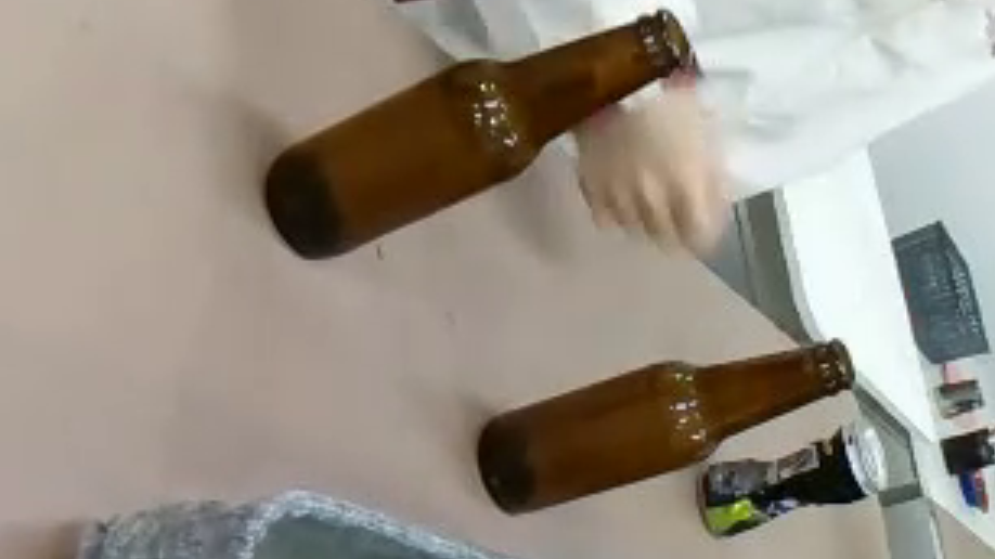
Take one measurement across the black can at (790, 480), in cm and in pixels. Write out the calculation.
True size ≈ 13.3 cm
Edges: (699, 506), (881, 455)
Size in pixels = √((881 - 699)² + (506 - 455)²) = 189 px
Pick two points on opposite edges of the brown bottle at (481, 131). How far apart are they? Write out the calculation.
True size ≈ 5.2 cm
Edges: (449, 68), (506, 181)
Size in pixels = √((506 - 449)² + (181 - 68)²) = 127 px
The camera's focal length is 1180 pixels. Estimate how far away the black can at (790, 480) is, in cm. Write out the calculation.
Depth = focal length · true size / size in pixels = 1180 · 13.3 / 189 = 83.0 cm
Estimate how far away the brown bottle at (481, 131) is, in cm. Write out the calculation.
Depth = focal length · true size / size in pixels = 1180 · 5.2 / 127 = 48.3 cm
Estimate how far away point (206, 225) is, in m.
0.457
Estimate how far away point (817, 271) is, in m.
1.431
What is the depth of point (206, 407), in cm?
43.2
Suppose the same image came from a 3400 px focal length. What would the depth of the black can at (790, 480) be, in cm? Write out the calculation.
Depth = focal length · true size / size in pixels = 3400 · 13.3 / 189 = 239.3 cm
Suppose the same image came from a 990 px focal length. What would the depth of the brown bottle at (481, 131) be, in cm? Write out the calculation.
Depth = focal length · true size / size in pixels = 990 · 5.2 / 127 = 40.5 cm
